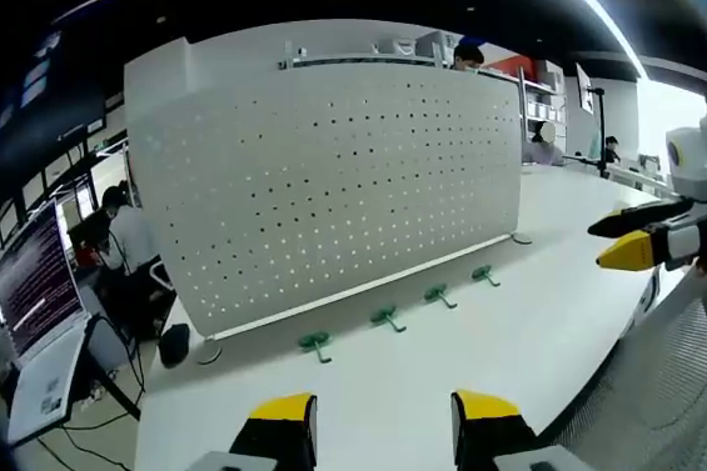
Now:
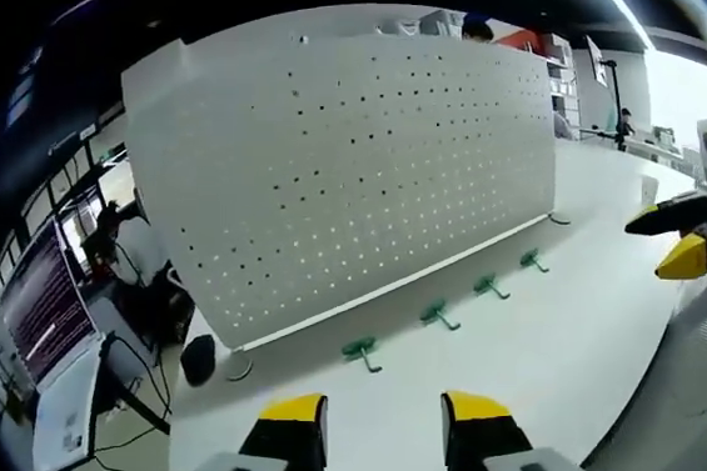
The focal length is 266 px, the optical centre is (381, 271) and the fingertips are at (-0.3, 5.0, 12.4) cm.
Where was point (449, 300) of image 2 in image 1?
[399, 306]
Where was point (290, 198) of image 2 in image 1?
[270, 205]
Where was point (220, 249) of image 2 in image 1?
[202, 245]
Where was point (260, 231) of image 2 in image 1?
[238, 232]
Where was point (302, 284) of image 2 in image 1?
[270, 282]
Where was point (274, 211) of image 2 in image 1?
[254, 215]
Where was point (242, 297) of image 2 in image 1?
[217, 290]
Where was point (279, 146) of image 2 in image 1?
[268, 158]
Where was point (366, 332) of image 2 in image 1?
[320, 328]
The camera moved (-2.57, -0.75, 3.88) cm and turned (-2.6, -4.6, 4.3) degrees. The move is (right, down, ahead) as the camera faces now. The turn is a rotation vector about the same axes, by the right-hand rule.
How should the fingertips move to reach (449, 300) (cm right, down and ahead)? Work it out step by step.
Match in image 1: (399, 306)
Lens distortion: too large to triangulate
Depth by eye ≈ 36.5 cm
Right of the camera ≈ 9.7 cm
Down from the camera ≈ 4.1 cm
From the fingertips = (right, down, depth) - fingertips = (9.7, 4.1, 36.5) - (-0.3, 5.0, 12.4) = (10.0, -0.9, 24.1) cm
Between the fingers? no
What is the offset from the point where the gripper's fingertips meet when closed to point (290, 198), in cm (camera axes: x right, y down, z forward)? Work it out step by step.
Match in image 1: (270, 205)
Lens distortion: small
Corrected for the turn = (270, 205) rotated by (2.6, 4.6, -4.3) degrees = (288, 202)
Disparity in y = 202 - 198 = 4 px, too small to triangulate
Depth by eye ≈ 29.3 cm
Right of the camera ≈ -10.7 cm
Down from the camera ≈ -8.7 cm
From the fingertips = (right, down, depth) - fingertips = (-10.7, -8.7, 29.3) - (-0.3, 5.0, 12.4) = (-10.4, -13.7, 16.9) cm
Between the fingers? no
